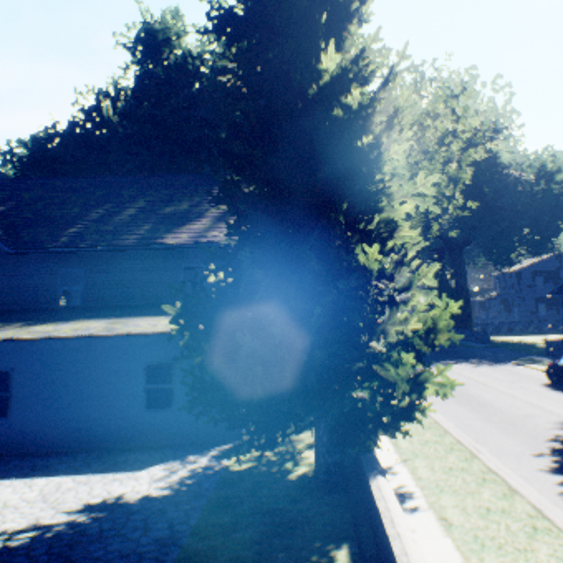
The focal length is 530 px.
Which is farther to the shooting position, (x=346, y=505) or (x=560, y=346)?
(x=560, y=346)

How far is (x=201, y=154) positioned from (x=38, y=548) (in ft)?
87.6

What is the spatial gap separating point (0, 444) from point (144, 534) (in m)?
9.49

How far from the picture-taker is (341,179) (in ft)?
41.2

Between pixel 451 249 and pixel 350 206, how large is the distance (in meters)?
52.4

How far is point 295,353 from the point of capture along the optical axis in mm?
11106

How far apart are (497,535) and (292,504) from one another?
4262mm

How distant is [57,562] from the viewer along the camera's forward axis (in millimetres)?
9913

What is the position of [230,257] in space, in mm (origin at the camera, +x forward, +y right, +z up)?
(13172, -1170, 668)

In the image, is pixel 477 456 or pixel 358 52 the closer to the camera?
pixel 358 52

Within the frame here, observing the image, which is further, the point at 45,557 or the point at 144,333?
the point at 144,333

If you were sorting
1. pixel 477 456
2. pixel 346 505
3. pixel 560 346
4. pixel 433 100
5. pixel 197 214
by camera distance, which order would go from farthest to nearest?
pixel 433 100 → pixel 560 346 → pixel 197 214 → pixel 477 456 → pixel 346 505

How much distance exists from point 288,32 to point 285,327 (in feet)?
23.1

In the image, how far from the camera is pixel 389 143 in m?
13.8

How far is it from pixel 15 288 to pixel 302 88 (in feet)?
55.9

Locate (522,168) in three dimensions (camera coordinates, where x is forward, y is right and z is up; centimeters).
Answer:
(5067, 2466, 1168)

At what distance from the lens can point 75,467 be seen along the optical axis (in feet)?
52.0

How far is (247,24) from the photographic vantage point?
12.7 m

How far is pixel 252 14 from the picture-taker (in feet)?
44.4

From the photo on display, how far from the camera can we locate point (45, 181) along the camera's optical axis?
28.6 m

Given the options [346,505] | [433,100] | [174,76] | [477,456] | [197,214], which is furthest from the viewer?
[433,100]

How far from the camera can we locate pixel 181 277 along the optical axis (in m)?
23.1

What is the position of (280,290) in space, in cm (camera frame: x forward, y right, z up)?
(1210, 4, -13)
